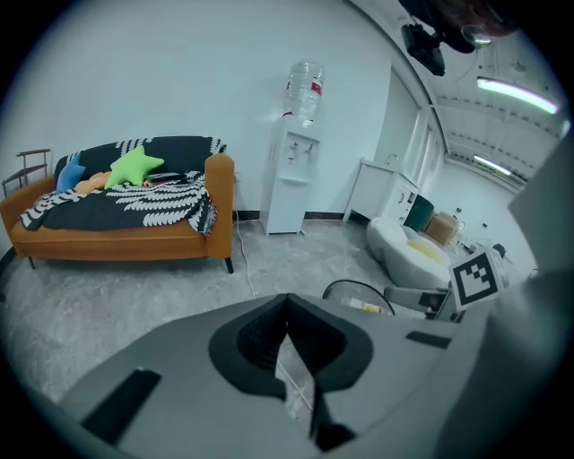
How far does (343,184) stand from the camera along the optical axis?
4.656 ft

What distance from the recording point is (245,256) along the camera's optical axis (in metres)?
0.77

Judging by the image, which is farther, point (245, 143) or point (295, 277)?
point (245, 143)

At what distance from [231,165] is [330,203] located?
1.32 metres

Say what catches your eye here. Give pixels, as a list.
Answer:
- white water dispenser (291, 171)
- green star cushion (135, 166)

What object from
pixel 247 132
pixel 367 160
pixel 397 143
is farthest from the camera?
pixel 397 143

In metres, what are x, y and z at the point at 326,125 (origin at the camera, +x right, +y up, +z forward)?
(0.376, 0.928, 1.006)

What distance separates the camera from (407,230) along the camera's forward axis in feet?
3.76

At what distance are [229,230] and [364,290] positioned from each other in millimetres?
498

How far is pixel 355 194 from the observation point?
1.48 m

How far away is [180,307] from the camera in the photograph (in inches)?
16.11

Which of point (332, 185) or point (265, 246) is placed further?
point (332, 185)

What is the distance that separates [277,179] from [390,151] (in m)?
1.82

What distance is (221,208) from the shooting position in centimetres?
39.5

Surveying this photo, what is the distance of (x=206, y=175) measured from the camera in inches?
13.46

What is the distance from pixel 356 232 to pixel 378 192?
1.649 ft

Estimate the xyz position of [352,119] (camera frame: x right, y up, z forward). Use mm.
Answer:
(681, 1093, 1049)

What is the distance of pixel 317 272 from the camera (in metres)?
0.77
